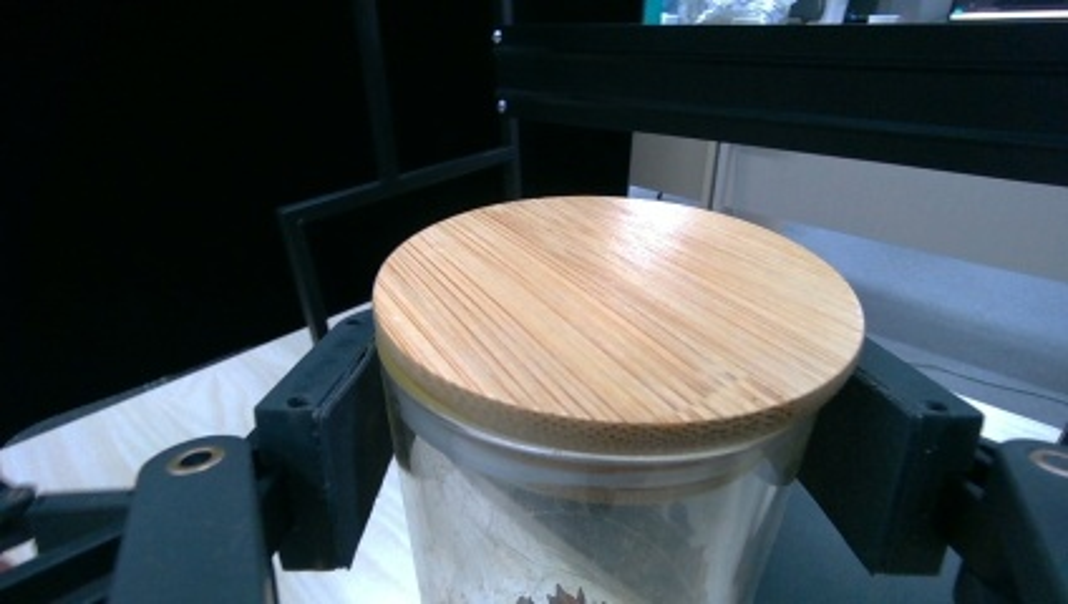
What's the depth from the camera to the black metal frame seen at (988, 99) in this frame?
Approximately 9.8 inches
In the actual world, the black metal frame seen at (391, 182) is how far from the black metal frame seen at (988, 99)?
Approximately 12.8 inches
